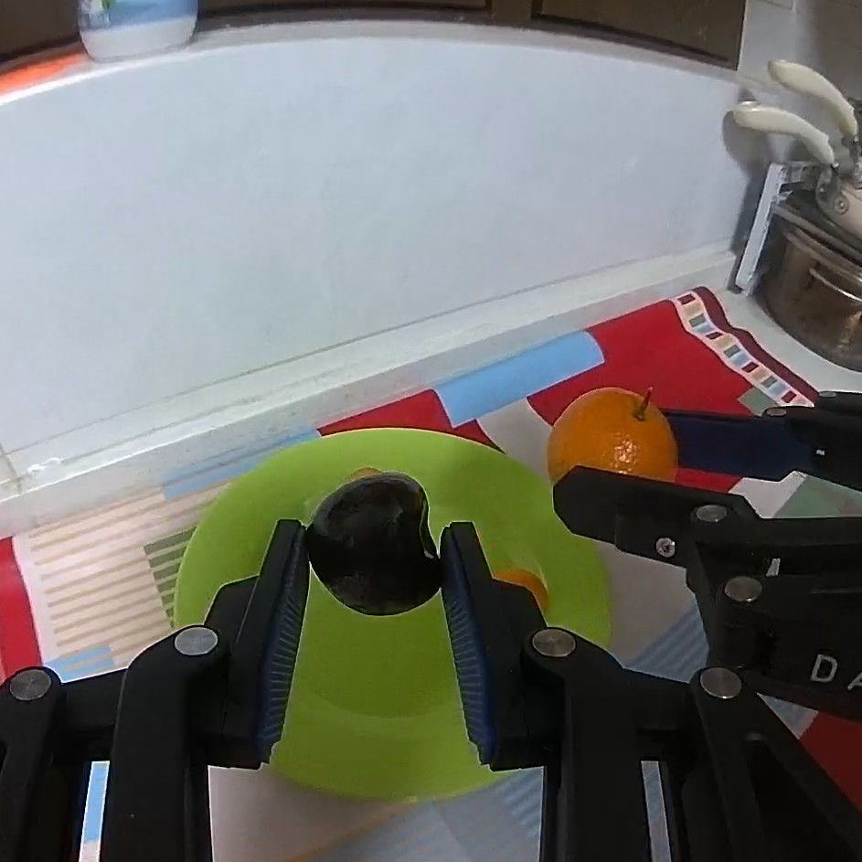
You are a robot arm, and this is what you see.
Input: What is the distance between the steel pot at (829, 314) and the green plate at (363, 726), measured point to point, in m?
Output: ~0.574 meters
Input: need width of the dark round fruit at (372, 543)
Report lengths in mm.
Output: ~25 millimeters
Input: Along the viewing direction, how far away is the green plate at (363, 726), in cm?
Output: ~21.8 centimeters
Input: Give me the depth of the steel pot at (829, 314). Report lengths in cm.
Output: ~43.7 centimeters
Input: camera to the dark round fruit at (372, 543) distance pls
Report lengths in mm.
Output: ~107 millimeters
